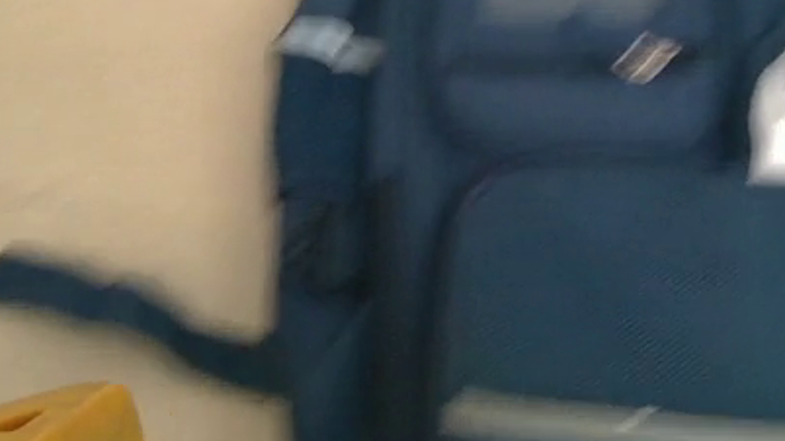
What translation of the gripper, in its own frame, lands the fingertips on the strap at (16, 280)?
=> left by 7.7 in, down by 4.3 in and forward by 6.7 in
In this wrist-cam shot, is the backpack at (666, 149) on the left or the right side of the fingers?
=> right
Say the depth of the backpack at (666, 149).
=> 11.3 in
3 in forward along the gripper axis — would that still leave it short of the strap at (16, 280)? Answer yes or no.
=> yes
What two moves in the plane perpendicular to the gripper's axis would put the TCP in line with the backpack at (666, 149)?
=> right by 2.2 in and down by 2.3 in
